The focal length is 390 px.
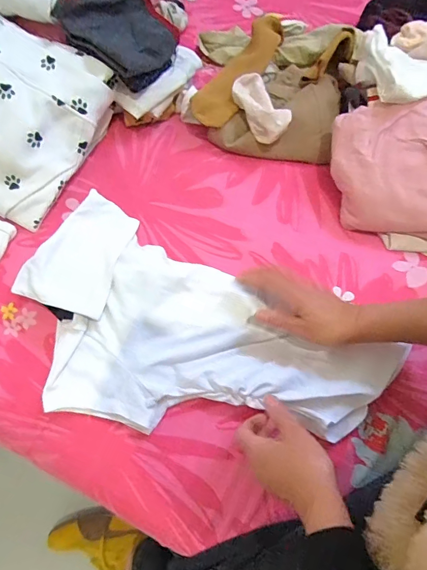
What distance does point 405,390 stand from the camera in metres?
0.484

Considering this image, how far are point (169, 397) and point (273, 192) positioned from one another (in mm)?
340

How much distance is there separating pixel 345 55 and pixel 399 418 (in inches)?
21.40

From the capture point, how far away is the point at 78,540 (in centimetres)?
74.3

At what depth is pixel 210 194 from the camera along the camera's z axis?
0.596 meters

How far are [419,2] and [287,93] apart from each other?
312 millimetres

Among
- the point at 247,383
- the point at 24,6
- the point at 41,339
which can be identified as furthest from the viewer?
the point at 24,6

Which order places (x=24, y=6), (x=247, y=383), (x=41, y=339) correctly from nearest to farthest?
(x=247, y=383) → (x=41, y=339) → (x=24, y=6)

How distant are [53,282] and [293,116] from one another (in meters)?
0.425

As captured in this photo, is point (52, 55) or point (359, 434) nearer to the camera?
point (359, 434)

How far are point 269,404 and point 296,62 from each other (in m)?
0.557

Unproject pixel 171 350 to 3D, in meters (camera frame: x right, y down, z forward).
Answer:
(-0.054, 0.086, 0.500)

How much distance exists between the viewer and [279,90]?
0.637 meters

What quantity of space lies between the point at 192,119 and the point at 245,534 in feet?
1.932

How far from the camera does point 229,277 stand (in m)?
0.535

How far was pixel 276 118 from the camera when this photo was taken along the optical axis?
57.5 cm

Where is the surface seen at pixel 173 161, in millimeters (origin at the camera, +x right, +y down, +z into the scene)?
(-63, -196, 620)

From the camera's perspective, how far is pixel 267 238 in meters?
0.565

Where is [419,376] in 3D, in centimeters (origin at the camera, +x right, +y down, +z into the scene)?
(26.6, 11.9, 49.1)

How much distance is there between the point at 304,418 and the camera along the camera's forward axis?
1.498 ft

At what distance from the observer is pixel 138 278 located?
19.59 inches

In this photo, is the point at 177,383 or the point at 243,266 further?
the point at 243,266

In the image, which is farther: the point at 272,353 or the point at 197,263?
the point at 197,263
